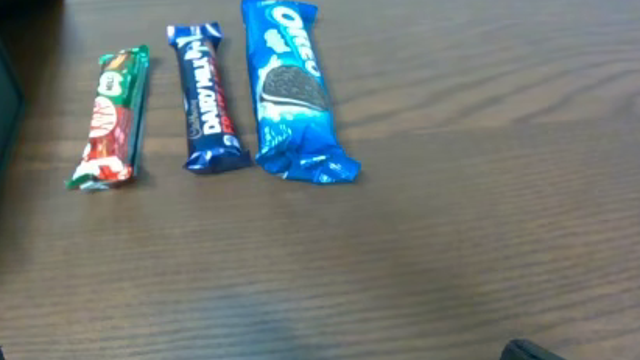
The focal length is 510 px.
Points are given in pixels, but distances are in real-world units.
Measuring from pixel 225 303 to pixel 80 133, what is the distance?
16.4 cm

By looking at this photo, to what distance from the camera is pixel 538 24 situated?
434mm

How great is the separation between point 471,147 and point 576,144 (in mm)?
65

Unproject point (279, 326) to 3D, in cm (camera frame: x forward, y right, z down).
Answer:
(23.6, -1.9, 6.9)

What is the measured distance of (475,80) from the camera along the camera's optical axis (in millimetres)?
377

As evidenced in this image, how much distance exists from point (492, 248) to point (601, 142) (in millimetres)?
119

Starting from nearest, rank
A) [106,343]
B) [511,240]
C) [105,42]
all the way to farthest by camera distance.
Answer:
[106,343] < [511,240] < [105,42]

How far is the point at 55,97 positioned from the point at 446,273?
0.284m

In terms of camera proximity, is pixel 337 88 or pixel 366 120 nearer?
pixel 366 120

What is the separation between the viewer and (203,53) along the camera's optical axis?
34.1 centimetres

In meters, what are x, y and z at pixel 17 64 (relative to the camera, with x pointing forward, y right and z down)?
(0.366, -0.235, -0.091)

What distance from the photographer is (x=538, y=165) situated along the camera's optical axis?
32.1 cm

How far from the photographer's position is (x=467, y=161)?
12.60 inches

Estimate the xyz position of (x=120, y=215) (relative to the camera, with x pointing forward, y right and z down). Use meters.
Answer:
(0.273, -0.113, 0.020)

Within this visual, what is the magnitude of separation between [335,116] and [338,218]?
8.7 centimetres

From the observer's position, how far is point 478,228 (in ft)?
0.935

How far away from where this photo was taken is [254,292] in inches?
9.73

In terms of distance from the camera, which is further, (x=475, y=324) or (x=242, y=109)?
(x=242, y=109)

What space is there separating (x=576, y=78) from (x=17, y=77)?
1.332ft

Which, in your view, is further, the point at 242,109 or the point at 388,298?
the point at 242,109

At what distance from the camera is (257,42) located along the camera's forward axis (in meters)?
0.333

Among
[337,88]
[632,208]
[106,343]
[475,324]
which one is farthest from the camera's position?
[337,88]

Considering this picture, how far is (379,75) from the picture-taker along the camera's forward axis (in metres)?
0.375
